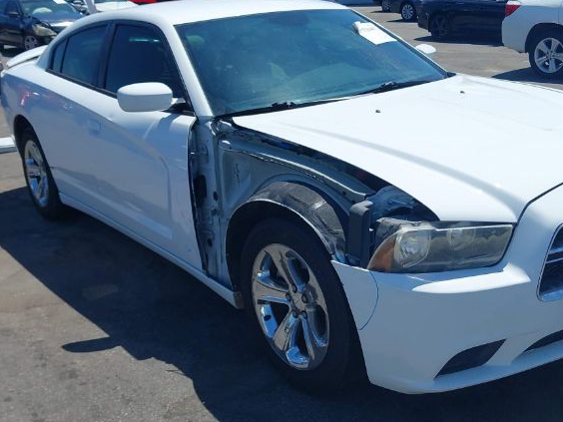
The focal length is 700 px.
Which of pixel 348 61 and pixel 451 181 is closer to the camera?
pixel 451 181

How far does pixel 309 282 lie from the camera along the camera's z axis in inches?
115

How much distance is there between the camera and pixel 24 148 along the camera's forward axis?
5.81 m

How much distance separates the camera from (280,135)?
3.12m

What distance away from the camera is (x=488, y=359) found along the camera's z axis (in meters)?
2.61

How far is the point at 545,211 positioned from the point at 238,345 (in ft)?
5.81

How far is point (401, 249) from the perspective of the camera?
99.4 inches

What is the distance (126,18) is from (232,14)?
738mm

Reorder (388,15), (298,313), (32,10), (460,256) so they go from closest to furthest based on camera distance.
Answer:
(460,256)
(298,313)
(32,10)
(388,15)

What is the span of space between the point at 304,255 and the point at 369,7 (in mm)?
33474

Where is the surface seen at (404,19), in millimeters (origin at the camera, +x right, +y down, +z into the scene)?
(4421, -6881, 24512)

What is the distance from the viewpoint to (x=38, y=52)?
622 cm

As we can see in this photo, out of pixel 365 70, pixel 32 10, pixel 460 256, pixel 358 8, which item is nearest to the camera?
pixel 460 256

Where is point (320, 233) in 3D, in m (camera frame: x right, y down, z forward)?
(0.15, 0.09, 2.71)

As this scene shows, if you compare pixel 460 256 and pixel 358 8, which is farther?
pixel 358 8

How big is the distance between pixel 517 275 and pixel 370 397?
958 mm

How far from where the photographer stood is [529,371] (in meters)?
3.19

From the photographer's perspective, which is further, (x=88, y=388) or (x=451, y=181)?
(x=88, y=388)

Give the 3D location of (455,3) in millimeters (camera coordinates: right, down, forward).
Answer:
(4319, -5152, 16845)

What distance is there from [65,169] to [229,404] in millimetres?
2567

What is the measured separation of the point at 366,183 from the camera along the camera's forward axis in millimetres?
2677

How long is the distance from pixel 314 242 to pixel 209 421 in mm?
917

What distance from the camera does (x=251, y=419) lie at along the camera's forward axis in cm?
302
